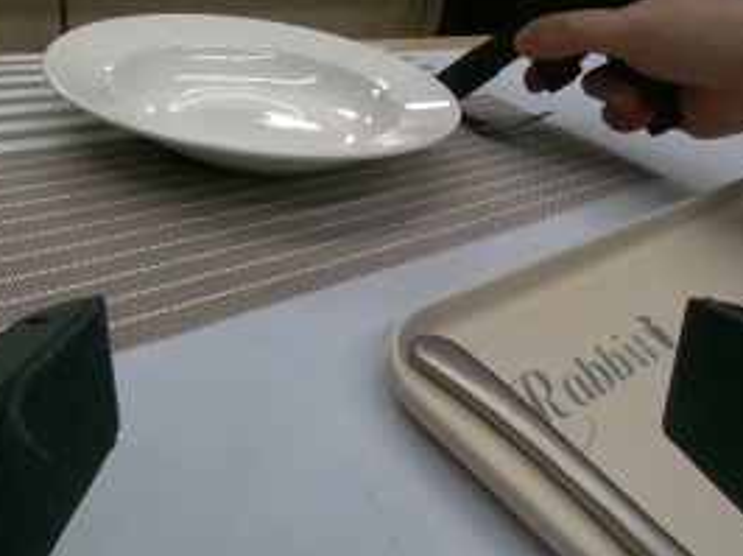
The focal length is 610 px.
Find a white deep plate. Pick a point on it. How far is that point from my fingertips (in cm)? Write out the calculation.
Where the fingertips would meet: pixel (378, 353), depth ≈ 11.4 cm
White deep plate: pixel (272, 96), depth ≈ 37.2 cm
Forward = object depth - fingertip depth = 37.2 - 11.4 = 25.8 cm
Right of the fingertips ≈ -4.3 cm
Down from the fingertips ≈ -14.0 cm
Total distance = sqrt(forward^2 + right^2 + down^2) = sqrt(25.8^2 + (-4.3)^2 + (-14.0)^2) = 29.7 cm
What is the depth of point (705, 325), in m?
0.097
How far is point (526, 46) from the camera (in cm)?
34.6
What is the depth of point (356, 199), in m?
0.298
